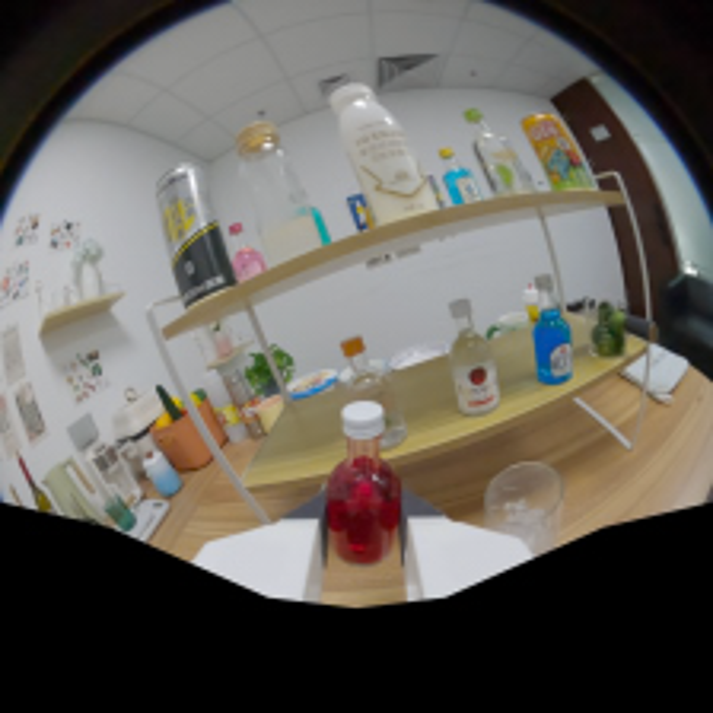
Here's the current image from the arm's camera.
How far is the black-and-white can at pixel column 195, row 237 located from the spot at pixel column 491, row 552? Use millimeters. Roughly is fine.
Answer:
~269mm
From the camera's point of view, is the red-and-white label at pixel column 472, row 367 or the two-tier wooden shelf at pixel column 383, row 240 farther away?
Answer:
the red-and-white label
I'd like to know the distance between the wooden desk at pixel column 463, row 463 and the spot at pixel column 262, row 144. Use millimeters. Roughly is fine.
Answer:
~467mm
